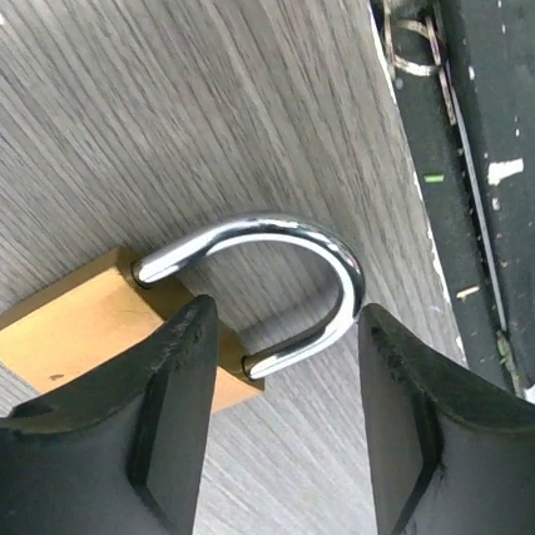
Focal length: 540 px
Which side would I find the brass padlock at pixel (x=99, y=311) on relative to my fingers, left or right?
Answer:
left
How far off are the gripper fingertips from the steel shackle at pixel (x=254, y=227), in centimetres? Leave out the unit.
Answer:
3
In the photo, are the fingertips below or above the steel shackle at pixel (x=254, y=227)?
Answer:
below
